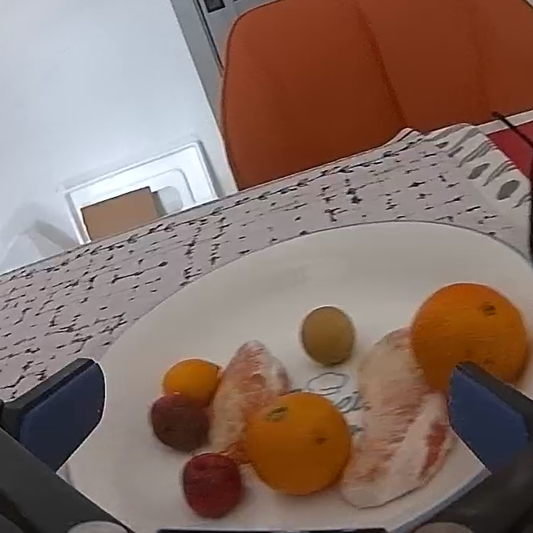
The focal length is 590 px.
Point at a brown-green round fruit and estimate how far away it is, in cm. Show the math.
Position in the image: (327, 333)
Edge pixels: (324, 306), (331, 365)
Size in the image = √((331 − 324)² + (365 − 306)²) = 59 px
Physical size ≈ 2.7 cm
Depth = focal length × physical size ÷ size in the image = 590 × 2.7 ÷ 59 = 27.0 cm
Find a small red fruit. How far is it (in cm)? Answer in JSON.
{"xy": [213, 476], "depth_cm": 20.4}
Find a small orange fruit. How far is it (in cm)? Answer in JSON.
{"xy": [196, 379], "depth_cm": 26.5}
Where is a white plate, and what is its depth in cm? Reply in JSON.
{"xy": [376, 272], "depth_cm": 29.6}
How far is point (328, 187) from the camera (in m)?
0.485
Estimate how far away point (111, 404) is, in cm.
25.4
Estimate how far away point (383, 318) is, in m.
0.279
